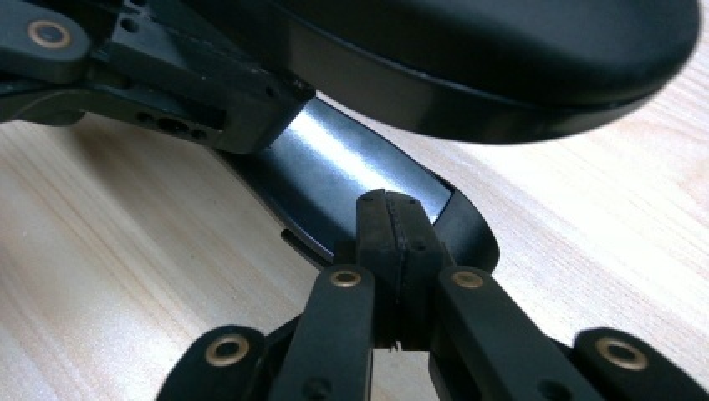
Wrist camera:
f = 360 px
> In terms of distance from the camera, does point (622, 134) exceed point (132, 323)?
yes
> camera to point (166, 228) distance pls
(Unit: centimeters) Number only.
13.0
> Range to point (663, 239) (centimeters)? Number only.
13.3
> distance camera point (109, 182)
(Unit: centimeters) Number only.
13.6
